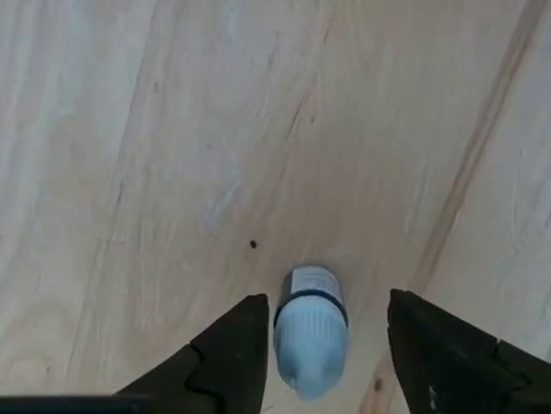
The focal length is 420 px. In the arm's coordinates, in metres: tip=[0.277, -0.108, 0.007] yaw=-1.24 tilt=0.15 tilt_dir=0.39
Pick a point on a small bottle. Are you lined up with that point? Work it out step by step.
Small bottle: at (310, 315)
Going straight down, the gripper lands at: (325, 302)
Offset right in the picture ≈ -0.005 m
Offset up in the picture ≈ 0.002 m
Picture right, in the arm's axes = (cos(yaw), sin(yaw)) = (cos(-1.24), sin(-1.24)) = (0.325, -0.946)
Picture up, in the arm's axes = (-sin(yaw), cos(yaw)) = (0.946, 0.325)
Move = offset right * picture right + offset up * picture up = -0.005 * (0.325, -0.946) + 0.002 * (0.946, 0.325) = (0.000, 0.005) m
Goal = tip + move = (0.277, -0.108) + (0.000, 0.005) = (0.277, -0.103) m
Length of the move = sqrt(0.000^2 + 0.005^2) = 0.005 m
Lined up (within 0.02 m)? 0.005 < 0.02, so yes
